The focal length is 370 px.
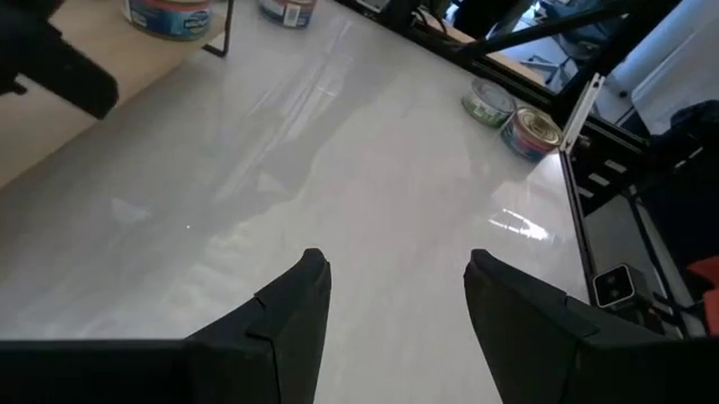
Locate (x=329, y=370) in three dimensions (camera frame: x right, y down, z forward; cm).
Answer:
(-2.4, 12.1, 26.6)

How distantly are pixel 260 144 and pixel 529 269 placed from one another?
12.98 inches

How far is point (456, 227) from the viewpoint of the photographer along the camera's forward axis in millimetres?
412

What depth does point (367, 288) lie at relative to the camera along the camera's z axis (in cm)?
32.1

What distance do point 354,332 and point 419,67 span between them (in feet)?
1.61

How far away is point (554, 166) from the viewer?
1.930ft

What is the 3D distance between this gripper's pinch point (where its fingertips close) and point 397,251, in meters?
0.25

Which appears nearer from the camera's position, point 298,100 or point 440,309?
point 440,309

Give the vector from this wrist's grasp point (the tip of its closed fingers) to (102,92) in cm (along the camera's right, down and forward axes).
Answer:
(-12.5, -6.9, 4.9)

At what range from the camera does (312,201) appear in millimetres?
360

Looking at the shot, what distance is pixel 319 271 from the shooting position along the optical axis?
0.09 m

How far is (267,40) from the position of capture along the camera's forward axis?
50.7 cm

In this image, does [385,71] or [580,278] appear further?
[385,71]

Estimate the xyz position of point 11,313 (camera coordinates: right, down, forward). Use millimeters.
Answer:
(-213, 66, 219)

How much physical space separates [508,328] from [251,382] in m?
0.06

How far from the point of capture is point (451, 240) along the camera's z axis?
0.40m

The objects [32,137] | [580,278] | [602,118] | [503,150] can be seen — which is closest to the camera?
[32,137]

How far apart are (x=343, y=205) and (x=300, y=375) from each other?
298 millimetres

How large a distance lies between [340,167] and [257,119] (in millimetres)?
107

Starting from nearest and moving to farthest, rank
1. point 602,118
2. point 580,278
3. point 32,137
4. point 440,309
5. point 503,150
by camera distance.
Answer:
point 32,137, point 440,309, point 580,278, point 503,150, point 602,118

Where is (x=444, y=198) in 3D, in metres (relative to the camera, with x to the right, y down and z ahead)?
(0.097, -0.009, 0.436)

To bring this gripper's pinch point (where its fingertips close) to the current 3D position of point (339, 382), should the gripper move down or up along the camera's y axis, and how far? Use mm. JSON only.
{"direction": "down", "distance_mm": 110}

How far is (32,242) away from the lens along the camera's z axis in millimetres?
247

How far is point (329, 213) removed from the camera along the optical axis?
35.7 centimetres

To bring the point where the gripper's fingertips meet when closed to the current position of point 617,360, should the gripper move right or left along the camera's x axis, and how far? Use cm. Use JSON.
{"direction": "right", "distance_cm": 2.5}

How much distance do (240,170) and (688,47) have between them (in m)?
3.33
